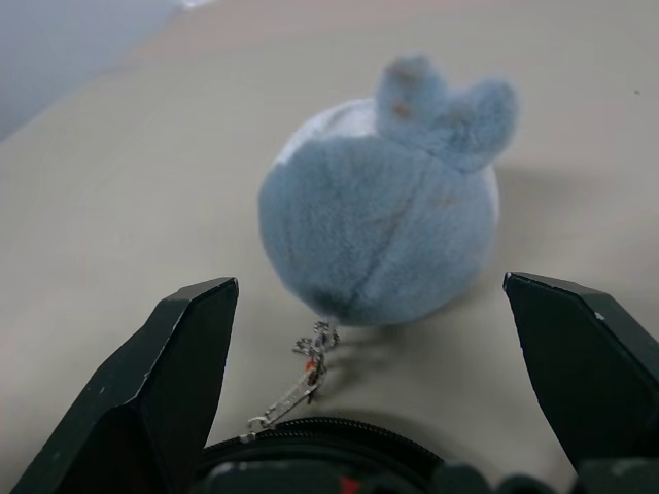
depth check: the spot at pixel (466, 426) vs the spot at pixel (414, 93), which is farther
spot at pixel (466, 426)
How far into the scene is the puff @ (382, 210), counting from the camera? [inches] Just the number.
4.1
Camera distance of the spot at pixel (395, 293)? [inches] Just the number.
4.5
